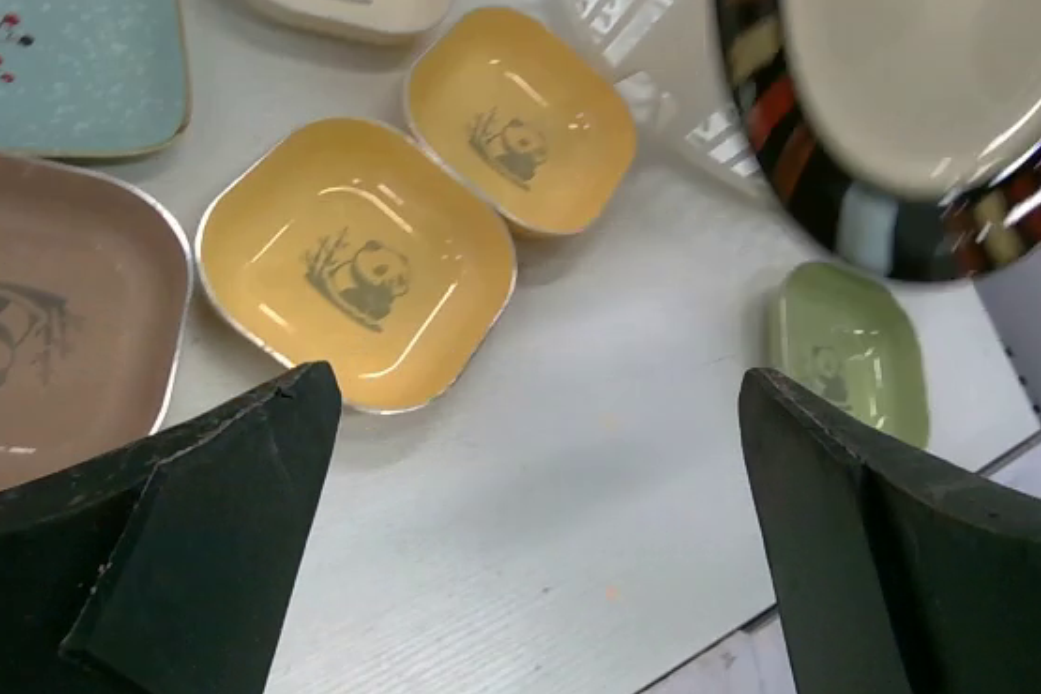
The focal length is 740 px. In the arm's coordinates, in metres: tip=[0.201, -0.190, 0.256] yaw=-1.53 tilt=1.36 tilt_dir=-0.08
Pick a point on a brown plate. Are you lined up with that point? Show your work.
Brown plate: pixel (81, 265)
Going straight down, the gripper lands at: (288, 528)
Gap right in the image ≈ -0.112 m
Gap up in the image ≈ 0.108 m
Image right, in the arm's axes = (cos(yaw), sin(yaw)) = (cos(-1.53), sin(-1.53)) = (0.041, -0.999)
Image up, in the arm's axes = (-sin(yaw), cos(yaw)) = (0.999, 0.041)
Move = gap right × image right + gap up × image up = -0.112 × (0.041, -0.999) + 0.108 × (0.999, 0.041) = (0.103, 0.116) m
Goal = tip + move = (0.201, -0.190) + (0.103, 0.116) = (0.304, -0.074) m
Distance to move = √(0.103² + 0.116²) = 0.155 m
Lined up (within 0.02 m)? 0.155 ≥ 0.02, so no
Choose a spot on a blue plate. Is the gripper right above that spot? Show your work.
Blue plate: pixel (81, 68)
Going straight down, the gripper lands at: (288, 528)
Gap right in the image ≈ -0.137 m
Gap up in the image ≈ 0.209 m
Image right, in the arm's axes = (cos(yaw), sin(yaw)) = (cos(-1.53), sin(-1.53)) = (0.041, -0.999)
Image up, in the arm's axes = (-sin(yaw), cos(yaw)) = (0.999, 0.041)
Move = gap right × image right + gap up × image up = -0.137 × (0.041, -0.999) + 0.209 × (0.999, 0.041) = (0.203, 0.145) m
Goal = tip + move = (0.201, -0.190) + (0.203, 0.145) = (0.404, -0.045) m
Distance to move = √(0.203² + 0.145²) = 0.249 m
Lined up (within 0.02 m)? 0.249 ≥ 0.02, so no
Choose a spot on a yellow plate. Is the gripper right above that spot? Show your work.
Yellow plate: pixel (344, 254)
Going straight down, the gripper lands at: (288, 528)
Gap right in the image ≈ 0.005 m
Gap up in the image ≈ 0.144 m
Image right, in the arm's axes = (cos(yaw), sin(yaw)) = (cos(-1.53), sin(-1.53)) = (0.041, -0.999)
Image up, in the arm's axes = (-sin(yaw), cos(yaw)) = (0.999, 0.041)
Move = gap right × image right + gap up × image up = 0.005 × (0.041, -0.999) + 0.144 × (0.999, 0.041) = (0.144, 0.001) m
Goal = tip + move = (0.201, -0.190) + (0.144, 0.001) = (0.345, -0.189) m
Distance to move = √(0.144² + 0.001²) = 0.144 m
Lined up (within 0.02 m)? 0.144 ≥ 0.02, so no
